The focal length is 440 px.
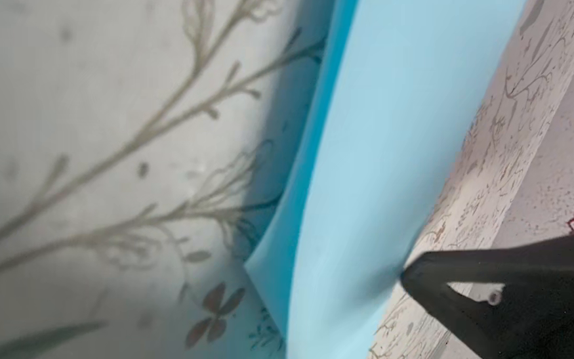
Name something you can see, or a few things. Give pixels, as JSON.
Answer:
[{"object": "blue paper", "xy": [415, 67]}]

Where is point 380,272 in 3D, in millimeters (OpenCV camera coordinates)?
(29, 28, 140)

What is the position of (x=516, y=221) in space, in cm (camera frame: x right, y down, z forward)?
(36.0, 6.2, 68.6)

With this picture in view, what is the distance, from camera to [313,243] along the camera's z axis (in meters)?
0.091

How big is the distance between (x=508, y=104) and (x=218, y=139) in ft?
0.782

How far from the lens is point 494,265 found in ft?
0.466

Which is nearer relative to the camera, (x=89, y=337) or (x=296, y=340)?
(x=89, y=337)

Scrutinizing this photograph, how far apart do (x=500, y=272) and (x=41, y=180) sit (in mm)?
138

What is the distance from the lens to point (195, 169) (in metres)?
0.063

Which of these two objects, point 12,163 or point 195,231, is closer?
point 12,163

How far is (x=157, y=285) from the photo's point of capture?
0.221ft

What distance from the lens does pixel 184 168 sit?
62mm

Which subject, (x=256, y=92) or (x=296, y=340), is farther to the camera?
(x=296, y=340)

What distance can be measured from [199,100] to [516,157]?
0.437m

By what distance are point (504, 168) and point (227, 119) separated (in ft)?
1.200

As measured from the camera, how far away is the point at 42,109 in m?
0.043

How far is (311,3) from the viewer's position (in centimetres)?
6.8

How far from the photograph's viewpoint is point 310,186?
0.268 ft
